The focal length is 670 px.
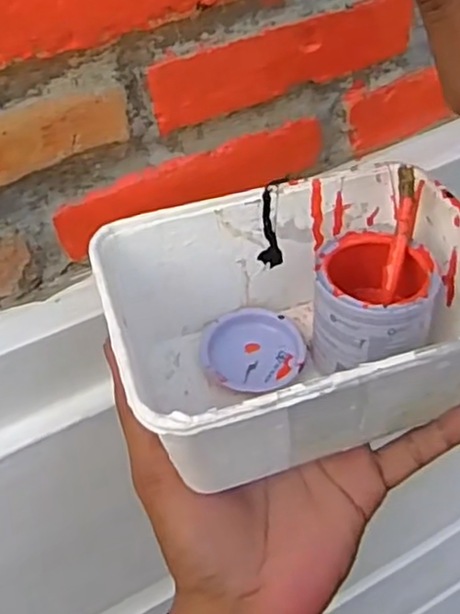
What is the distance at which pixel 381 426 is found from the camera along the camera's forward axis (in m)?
0.306

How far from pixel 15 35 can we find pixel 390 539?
96.0 centimetres

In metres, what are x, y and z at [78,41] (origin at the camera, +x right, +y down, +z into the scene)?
(-0.068, -0.119, 0.290)

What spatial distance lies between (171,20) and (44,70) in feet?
0.207

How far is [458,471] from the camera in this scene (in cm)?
100.0

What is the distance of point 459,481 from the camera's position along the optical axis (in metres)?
1.001

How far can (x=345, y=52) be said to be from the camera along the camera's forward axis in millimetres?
360

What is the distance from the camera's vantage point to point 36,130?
0.309m

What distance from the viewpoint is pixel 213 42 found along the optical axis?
322 mm

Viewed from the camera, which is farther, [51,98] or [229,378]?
[229,378]

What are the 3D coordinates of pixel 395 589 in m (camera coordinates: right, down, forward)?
(0.236, 0.397, 1.016)

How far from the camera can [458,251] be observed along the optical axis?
0.321 meters

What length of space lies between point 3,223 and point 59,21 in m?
0.108

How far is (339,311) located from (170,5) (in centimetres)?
16.0

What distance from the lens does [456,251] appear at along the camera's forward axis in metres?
0.323

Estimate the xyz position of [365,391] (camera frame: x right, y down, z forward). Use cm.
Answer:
(5.5, 3.3, 27.6)

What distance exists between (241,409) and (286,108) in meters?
0.199

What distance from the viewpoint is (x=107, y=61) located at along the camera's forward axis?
0.307 m

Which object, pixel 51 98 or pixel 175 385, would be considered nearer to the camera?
pixel 51 98

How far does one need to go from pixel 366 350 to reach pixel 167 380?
0.101m

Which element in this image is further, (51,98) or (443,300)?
(443,300)
